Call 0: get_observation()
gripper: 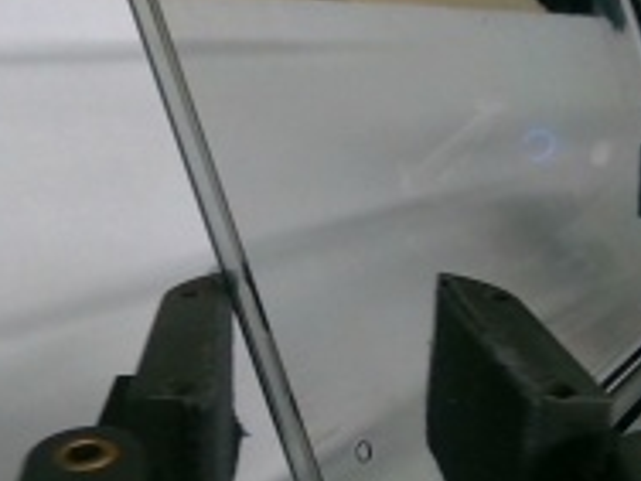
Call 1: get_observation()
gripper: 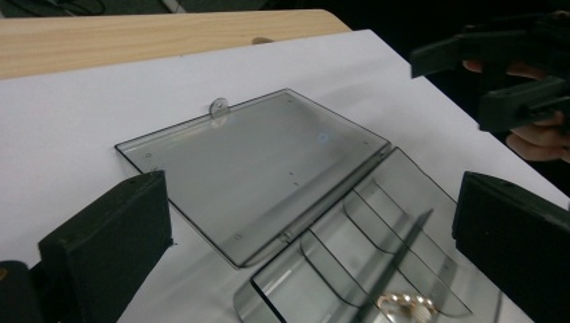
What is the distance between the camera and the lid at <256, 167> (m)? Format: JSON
{"value_m": 0.238}
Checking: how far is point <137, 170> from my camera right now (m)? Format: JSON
{"value_m": 0.194}
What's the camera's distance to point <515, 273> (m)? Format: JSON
{"value_m": 0.065}
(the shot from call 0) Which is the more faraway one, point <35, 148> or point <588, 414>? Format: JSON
{"value": "point <35, 148>"}
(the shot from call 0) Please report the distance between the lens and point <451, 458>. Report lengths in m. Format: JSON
{"value_m": 0.088}
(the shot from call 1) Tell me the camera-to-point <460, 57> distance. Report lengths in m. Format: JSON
{"value_m": 0.243}
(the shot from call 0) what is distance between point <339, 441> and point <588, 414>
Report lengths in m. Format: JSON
{"value_m": 0.046}
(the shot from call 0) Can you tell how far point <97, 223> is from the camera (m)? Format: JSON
{"value_m": 0.179}
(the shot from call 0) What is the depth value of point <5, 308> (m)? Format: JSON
{"value_m": 0.150}
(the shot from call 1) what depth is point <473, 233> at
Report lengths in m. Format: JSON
{"value_m": 0.075}
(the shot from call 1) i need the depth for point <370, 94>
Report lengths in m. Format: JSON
{"value_m": 0.390}
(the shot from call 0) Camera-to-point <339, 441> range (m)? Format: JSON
{"value_m": 0.108}
